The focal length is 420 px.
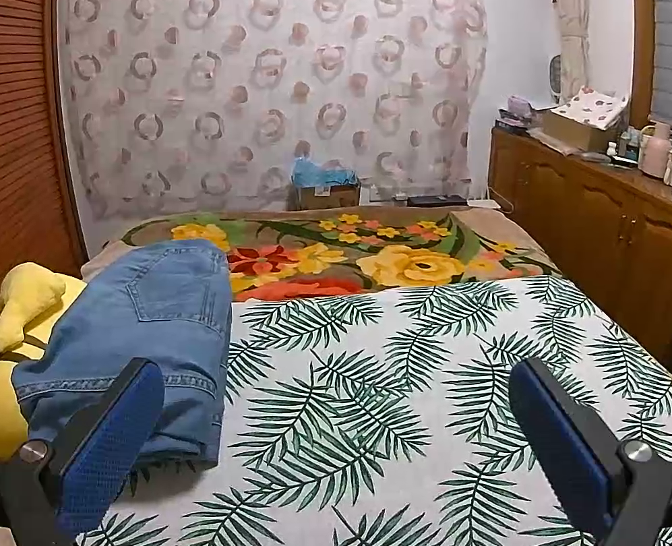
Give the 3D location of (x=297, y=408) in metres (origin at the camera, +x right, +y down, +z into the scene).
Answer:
(-0.037, 0.131, 0.389)

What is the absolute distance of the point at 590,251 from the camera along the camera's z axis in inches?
61.60

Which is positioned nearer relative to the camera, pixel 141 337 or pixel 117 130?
pixel 141 337

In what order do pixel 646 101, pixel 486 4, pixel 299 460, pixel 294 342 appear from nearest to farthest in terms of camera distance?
pixel 299 460, pixel 294 342, pixel 646 101, pixel 486 4

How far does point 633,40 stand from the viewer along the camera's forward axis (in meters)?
1.411

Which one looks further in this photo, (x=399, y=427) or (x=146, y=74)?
(x=146, y=74)

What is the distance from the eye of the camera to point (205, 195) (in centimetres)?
207.6

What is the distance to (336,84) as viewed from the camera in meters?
1.959

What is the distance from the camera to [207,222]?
145.4 cm

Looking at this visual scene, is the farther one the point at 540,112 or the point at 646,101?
the point at 540,112

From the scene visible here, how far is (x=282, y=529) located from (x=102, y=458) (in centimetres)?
24.7

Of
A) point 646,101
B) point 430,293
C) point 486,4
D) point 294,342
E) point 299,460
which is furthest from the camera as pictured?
point 486,4

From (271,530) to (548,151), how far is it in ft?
6.513

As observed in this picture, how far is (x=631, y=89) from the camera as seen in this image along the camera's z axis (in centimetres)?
152.7

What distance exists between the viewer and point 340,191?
1.983m

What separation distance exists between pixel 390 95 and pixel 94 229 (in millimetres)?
1766

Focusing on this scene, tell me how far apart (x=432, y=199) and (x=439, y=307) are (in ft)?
5.688

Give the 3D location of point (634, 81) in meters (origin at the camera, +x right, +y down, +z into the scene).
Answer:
(1.457, -0.900, 1.481)

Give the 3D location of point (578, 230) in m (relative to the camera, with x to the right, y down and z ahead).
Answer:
(1.079, -0.176, 1.626)

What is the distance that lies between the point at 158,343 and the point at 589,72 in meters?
2.372

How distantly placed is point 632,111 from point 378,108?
1330 millimetres

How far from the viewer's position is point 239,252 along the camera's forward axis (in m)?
1.268

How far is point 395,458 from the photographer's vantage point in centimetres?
33.7
